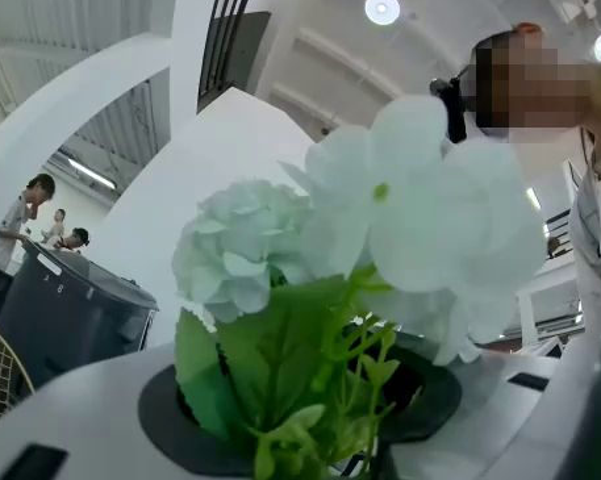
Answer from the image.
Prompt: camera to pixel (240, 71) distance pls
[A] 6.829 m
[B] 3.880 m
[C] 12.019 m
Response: [B] 3.880 m

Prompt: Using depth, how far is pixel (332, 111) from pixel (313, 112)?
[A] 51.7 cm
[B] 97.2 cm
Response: [A] 51.7 cm

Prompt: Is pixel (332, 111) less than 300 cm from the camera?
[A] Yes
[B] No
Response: [B] No

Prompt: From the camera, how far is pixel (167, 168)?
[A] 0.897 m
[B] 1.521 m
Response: [B] 1.521 m

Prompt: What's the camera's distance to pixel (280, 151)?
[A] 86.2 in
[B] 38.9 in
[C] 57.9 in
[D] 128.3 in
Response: [A] 86.2 in

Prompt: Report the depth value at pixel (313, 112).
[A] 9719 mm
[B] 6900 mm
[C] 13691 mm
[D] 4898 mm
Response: [D] 4898 mm

